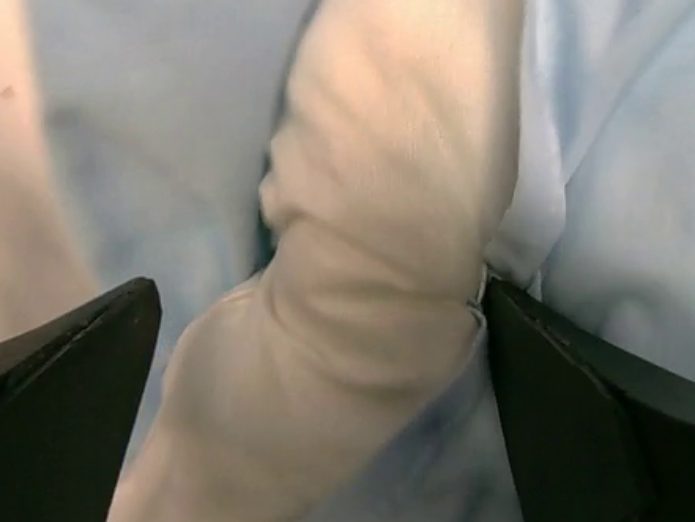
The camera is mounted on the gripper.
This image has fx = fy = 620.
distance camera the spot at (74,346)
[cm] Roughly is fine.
~11 centimetres
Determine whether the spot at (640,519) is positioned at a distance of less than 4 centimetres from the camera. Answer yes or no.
no
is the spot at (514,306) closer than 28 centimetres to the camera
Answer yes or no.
yes
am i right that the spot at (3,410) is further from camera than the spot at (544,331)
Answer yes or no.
no
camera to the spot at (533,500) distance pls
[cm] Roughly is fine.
~12 centimetres
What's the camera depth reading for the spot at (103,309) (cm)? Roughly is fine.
~12 centimetres
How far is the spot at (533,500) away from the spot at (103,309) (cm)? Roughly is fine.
~9 centimetres
